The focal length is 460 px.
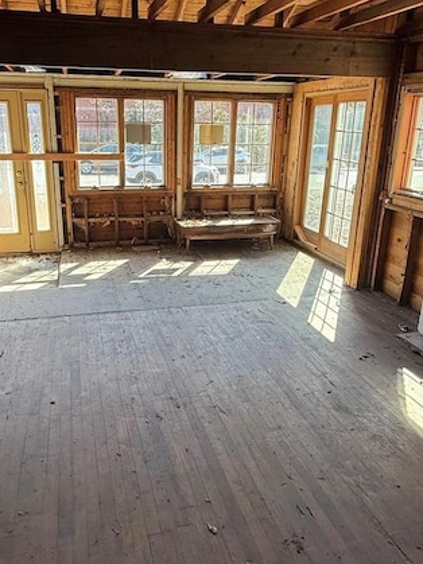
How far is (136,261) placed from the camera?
21.7 ft

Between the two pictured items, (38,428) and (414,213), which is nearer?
(38,428)

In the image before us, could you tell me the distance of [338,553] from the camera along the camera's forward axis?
7.41ft

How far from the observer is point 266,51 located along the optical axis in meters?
4.15

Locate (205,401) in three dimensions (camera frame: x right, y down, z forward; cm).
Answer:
(-5, 86, 337)

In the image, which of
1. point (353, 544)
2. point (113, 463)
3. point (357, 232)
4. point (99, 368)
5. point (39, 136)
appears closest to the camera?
point (353, 544)

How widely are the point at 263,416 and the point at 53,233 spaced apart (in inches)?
195

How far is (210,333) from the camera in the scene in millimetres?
4439

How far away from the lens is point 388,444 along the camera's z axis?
300 centimetres

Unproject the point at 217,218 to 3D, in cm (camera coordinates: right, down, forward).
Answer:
(8, -105, 743)

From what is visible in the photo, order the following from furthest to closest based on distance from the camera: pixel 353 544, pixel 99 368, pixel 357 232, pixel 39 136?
pixel 39 136 → pixel 357 232 → pixel 99 368 → pixel 353 544

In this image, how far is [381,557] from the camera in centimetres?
225

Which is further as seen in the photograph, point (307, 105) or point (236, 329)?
point (307, 105)

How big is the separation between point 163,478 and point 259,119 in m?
6.23

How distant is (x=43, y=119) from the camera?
21.0 feet

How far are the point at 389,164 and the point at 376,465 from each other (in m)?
3.42

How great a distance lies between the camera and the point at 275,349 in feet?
13.6

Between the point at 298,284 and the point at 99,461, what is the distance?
3.66m

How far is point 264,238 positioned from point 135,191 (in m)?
2.22

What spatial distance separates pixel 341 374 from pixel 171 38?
3.19 m

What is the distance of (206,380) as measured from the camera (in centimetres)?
364

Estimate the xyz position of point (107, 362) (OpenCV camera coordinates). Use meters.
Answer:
(-0.88, 0.66, 3.84)
